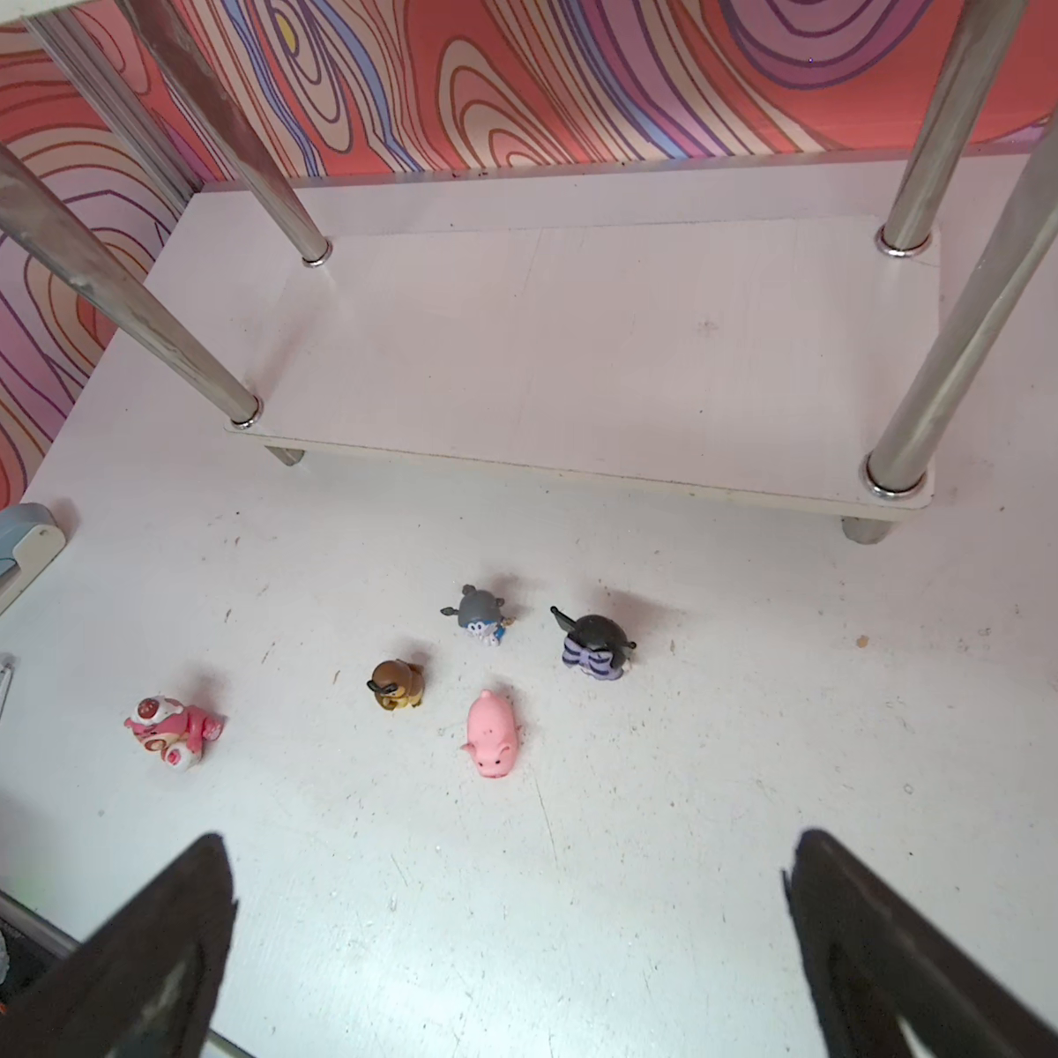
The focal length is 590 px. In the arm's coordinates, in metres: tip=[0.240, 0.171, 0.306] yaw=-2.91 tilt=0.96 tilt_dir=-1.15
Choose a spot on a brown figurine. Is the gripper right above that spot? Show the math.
Brown figurine: at (398, 681)
Going straight down, the gripper lands at: (639, 855)
Offset right in the picture ~ -0.148 m
Offset up in the picture ~ 0.096 m
Picture right, in the arm's axes = (cos(yaw), sin(yaw)) = (cos(-2.91), sin(-2.91)) = (-0.973, -0.230)
Picture up, in the arm's axes = (-sin(yaw), cos(yaw)) = (0.230, -0.973)
Move = offset right * picture right + offset up * picture up = -0.148 * (-0.973, -0.230) + 0.096 * (0.230, -0.973) = (0.166, -0.059) m
Goal = tip + move = (0.240, 0.171) + (0.166, -0.059) = (0.406, 0.112) m
Length of the move = sqrt(0.166**2 + (-0.059)**2) = 0.176 m
Lined up (within 0.02 m)? 0.176 >= 0.02, so no
